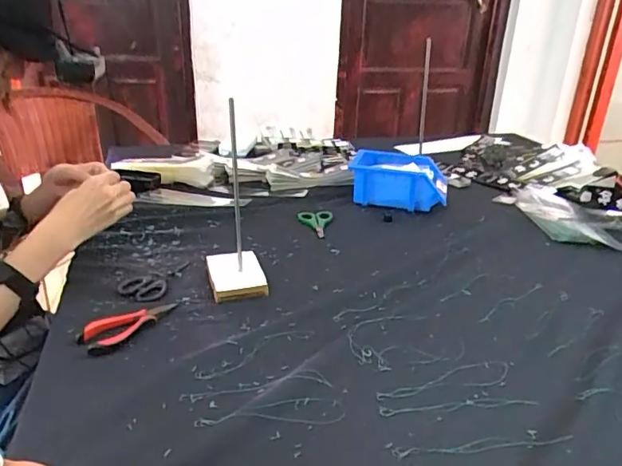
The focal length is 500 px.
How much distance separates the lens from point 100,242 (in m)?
0.771

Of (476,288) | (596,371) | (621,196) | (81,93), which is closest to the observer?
(596,371)

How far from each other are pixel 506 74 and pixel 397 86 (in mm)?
549

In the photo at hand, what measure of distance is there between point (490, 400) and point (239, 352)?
264mm

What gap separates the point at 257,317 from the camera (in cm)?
60.9

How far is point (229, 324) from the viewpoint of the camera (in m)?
0.596

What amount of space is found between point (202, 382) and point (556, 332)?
41.6cm

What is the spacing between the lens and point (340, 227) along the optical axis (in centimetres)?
87.2

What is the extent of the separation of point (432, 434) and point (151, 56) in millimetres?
2291

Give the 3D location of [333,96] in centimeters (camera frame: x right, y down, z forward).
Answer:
(11.2, -67.1, 247.9)

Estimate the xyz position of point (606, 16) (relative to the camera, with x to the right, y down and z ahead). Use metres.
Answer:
(1.284, -0.941, 2.182)

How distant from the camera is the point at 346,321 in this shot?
0.608 m

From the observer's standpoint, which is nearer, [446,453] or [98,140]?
[446,453]

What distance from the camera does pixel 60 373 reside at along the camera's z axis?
0.498 meters

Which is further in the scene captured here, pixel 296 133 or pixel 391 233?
pixel 296 133

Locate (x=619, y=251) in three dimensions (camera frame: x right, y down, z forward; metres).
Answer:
(0.500, 0.030, 0.815)

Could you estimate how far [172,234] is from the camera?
2.686 feet

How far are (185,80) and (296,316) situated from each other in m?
2.103

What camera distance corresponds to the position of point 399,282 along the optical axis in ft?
2.263

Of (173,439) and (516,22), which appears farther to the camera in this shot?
(516,22)

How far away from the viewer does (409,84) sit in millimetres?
2235

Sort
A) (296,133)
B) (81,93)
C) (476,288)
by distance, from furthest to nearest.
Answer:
(81,93), (296,133), (476,288)

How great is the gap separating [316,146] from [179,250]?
0.536 m
